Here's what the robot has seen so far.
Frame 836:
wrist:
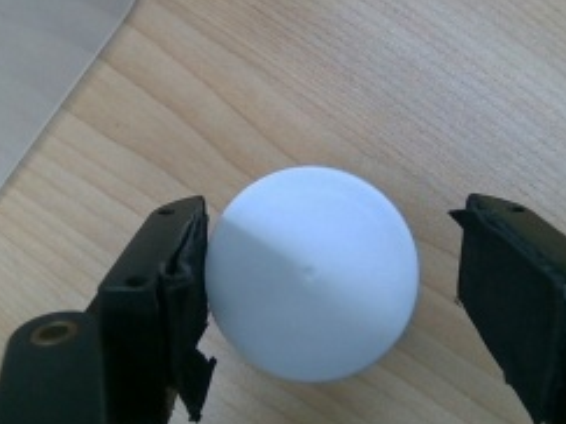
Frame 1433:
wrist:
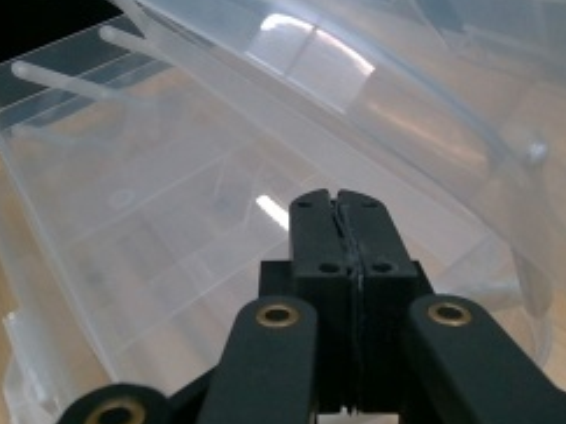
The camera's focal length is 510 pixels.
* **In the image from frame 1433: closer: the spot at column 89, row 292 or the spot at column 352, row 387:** the spot at column 352, row 387
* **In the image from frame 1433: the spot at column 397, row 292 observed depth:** 7.9 centimetres
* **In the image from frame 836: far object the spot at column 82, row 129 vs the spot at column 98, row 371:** the spot at column 82, row 129
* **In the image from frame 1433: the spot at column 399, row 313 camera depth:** 8.0 centimetres
